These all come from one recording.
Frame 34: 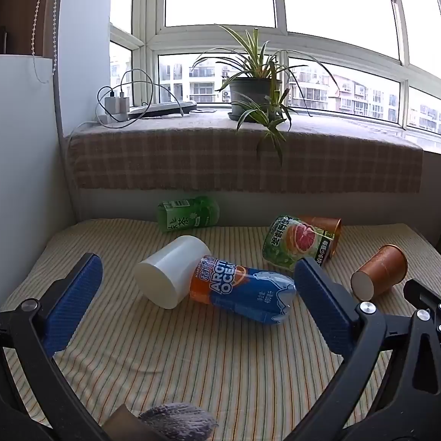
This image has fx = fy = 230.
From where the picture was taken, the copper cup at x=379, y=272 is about 23.9 centimetres away.
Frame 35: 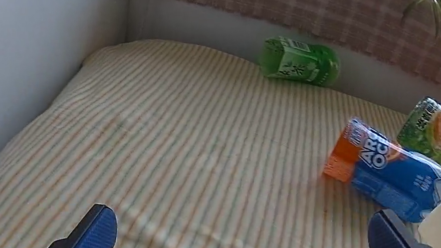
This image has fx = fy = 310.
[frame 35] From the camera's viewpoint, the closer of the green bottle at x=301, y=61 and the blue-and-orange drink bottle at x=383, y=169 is the blue-and-orange drink bottle.
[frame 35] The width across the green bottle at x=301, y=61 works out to 5.9 centimetres.
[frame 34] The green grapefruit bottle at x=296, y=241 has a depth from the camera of 30.4 centimetres.
